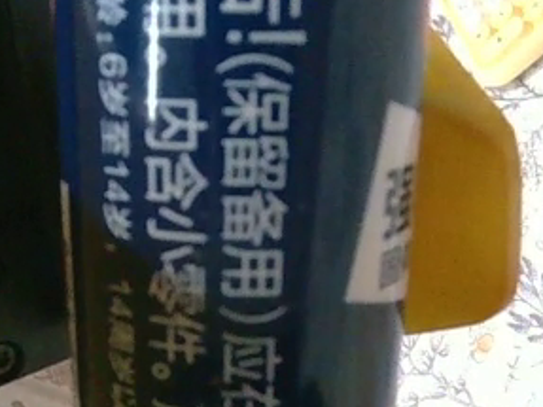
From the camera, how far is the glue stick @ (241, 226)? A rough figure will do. 5 centimeters
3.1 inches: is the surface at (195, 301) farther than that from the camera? nope
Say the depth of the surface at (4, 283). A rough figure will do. 11 centimeters
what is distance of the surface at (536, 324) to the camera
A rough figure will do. 40 centimeters
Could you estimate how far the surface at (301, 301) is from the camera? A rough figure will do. 5 centimeters
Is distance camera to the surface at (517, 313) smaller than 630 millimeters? yep
